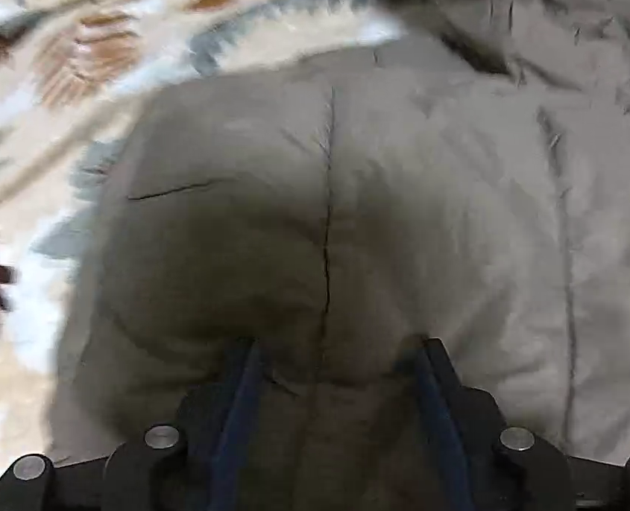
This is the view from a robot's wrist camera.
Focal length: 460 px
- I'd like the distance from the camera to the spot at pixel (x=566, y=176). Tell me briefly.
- Maybe 12.0 centimetres.
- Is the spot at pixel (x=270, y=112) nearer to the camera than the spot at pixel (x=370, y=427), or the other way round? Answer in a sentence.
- Pretty sure it's the spot at pixel (x=370, y=427).
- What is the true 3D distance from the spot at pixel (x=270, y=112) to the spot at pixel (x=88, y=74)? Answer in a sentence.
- It comes to 25.5 centimetres.
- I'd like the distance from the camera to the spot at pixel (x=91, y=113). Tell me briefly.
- Around 27.2 centimetres.
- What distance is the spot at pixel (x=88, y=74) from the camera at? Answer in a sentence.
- I'd say 31.1 centimetres.
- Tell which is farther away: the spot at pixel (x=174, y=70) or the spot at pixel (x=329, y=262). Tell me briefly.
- the spot at pixel (x=174, y=70)
